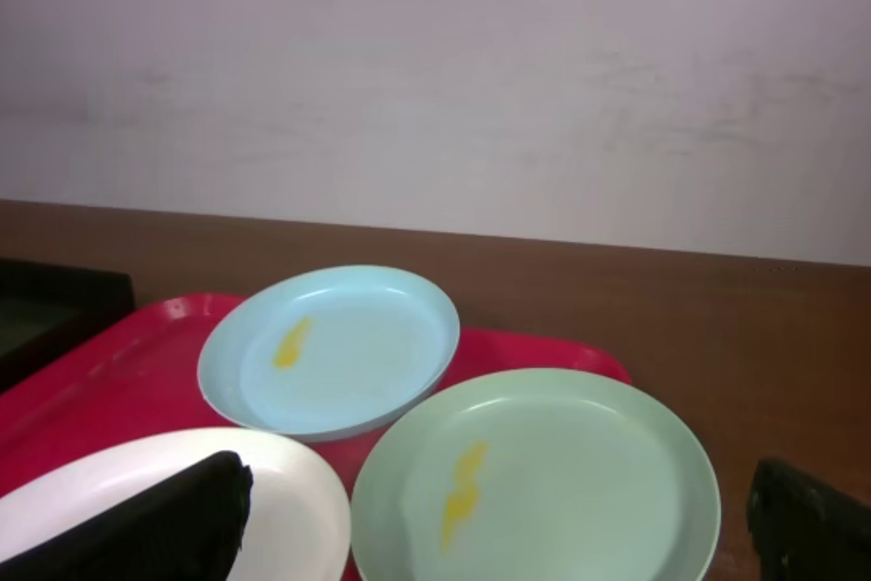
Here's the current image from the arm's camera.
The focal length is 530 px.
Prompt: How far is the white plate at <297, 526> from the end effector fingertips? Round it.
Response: 23 centimetres

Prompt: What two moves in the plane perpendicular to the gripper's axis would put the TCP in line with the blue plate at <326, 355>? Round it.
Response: left: 13 centimetres and down: 14 centimetres

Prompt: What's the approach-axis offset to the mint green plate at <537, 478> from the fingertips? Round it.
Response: 15 centimetres

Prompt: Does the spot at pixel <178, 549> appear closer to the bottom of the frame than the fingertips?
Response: yes

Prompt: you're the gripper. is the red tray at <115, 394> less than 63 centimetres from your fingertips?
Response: yes

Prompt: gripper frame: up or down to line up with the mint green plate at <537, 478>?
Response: down

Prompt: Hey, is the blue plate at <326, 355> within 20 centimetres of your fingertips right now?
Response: no

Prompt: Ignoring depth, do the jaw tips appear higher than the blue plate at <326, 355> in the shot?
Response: no

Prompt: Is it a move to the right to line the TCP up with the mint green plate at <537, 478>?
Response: yes

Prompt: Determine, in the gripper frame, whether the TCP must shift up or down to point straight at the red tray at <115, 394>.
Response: down

